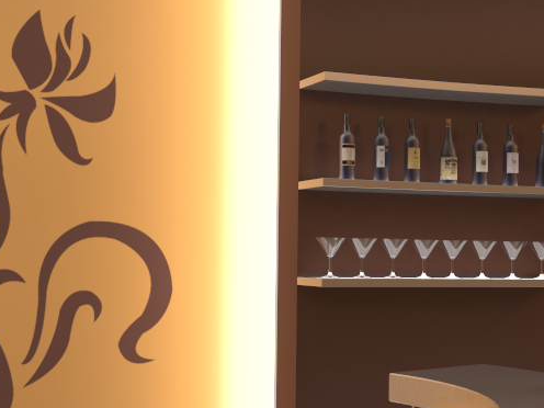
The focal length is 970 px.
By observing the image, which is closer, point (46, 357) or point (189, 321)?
point (46, 357)

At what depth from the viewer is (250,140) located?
5.07 meters

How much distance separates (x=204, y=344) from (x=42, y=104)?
1421 millimetres

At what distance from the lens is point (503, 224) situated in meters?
4.65

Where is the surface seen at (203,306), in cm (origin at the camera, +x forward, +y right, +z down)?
(489, -35, 52)

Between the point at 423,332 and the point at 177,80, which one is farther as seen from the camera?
the point at 177,80

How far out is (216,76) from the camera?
16.4 ft

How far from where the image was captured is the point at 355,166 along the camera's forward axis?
443cm

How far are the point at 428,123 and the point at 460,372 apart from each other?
4.95ft

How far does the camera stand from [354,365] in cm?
438

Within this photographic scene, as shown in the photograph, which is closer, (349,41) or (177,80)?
(349,41)

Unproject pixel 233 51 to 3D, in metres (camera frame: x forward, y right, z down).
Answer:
(5.04, -0.20, -0.78)

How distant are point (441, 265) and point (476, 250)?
7.3 inches

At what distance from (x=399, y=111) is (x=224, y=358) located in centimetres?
153

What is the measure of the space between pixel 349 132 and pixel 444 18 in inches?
32.2

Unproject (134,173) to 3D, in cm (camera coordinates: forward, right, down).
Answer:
(473, -67, -14)

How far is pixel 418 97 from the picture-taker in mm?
4518

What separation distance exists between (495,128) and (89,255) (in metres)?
2.02

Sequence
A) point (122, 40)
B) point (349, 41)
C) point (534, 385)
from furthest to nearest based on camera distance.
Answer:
1. point (122, 40)
2. point (349, 41)
3. point (534, 385)

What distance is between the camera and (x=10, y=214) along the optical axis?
4.41 m

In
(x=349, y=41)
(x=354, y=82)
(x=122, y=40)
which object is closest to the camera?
(x=354, y=82)

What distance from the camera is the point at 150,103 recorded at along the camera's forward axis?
4.79 meters

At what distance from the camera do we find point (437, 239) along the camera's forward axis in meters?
4.55
